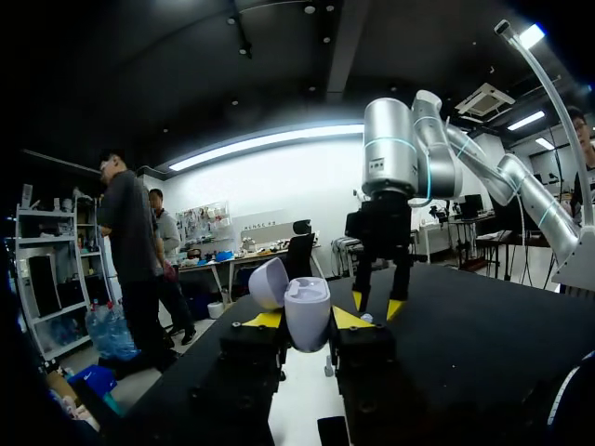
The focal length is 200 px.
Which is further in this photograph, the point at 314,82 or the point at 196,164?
the point at 196,164

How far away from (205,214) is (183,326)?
1.996m

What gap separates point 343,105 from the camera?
2.808 m

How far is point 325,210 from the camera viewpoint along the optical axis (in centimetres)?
315.4

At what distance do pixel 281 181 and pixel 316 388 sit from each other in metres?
3.208

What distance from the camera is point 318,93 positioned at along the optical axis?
262.4 centimetres

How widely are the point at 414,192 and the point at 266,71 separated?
119.12 inches

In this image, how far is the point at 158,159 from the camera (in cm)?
266.6

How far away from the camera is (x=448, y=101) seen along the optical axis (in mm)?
2598

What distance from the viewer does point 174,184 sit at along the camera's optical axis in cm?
311.2

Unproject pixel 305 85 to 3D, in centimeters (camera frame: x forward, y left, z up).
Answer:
(247.1, 8.9, 237.7)

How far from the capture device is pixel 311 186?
317.2 centimetres

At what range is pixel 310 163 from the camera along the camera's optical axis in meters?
3.197

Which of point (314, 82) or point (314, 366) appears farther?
point (314, 82)

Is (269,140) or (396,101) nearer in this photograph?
(396,101)

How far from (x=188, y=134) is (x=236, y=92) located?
1.179 meters

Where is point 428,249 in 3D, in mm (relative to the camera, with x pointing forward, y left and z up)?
(2622, -1793, -239)

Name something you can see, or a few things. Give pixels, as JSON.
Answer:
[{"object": "open case", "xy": [307, 313]}]
